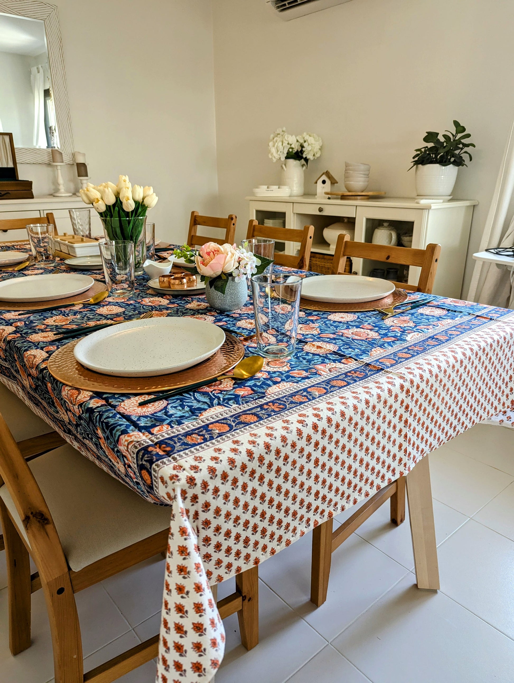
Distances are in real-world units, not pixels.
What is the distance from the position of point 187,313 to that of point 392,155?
87.7 inches

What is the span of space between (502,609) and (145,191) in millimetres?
1512

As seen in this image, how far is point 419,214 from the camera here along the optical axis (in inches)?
92.0

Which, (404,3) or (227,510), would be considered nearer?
(227,510)

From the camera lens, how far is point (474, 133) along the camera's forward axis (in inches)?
98.1

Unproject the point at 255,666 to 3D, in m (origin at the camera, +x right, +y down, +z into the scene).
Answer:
(0.00, 0.74, 1.08)

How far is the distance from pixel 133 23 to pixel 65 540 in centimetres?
383

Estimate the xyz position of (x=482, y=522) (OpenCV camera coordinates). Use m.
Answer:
(0.71, 0.57, 1.50)

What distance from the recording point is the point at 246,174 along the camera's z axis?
3.91 m

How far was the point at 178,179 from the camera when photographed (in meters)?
3.98

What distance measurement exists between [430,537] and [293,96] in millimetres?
3141

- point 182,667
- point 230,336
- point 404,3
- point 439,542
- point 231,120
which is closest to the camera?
point 182,667

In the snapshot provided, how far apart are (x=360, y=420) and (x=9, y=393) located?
1.15m

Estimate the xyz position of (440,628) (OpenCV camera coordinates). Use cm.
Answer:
(45, 70, 116)

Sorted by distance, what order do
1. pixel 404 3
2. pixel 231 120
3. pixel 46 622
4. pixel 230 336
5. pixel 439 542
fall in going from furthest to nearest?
1. pixel 231 120
2. pixel 404 3
3. pixel 439 542
4. pixel 46 622
5. pixel 230 336

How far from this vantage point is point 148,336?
988 mm

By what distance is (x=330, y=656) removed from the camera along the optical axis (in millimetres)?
1106

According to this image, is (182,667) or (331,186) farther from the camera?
(331,186)

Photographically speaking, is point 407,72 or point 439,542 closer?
point 439,542

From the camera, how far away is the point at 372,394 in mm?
756

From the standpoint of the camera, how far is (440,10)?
250 cm

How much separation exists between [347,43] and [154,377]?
9.84ft

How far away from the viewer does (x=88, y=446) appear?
833 mm
